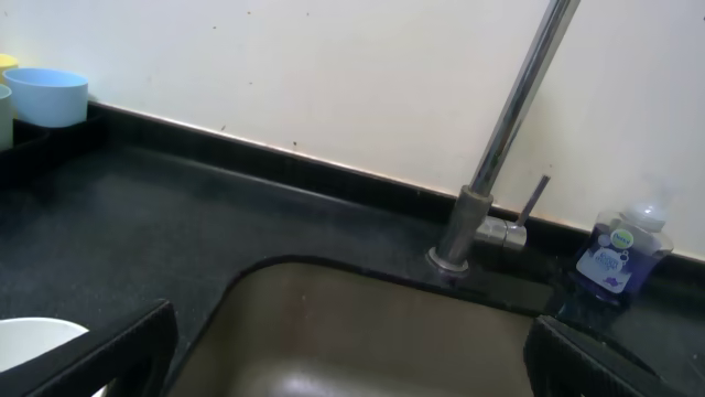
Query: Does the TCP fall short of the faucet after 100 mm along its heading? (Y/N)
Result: Y.
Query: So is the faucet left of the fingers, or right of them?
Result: Right.
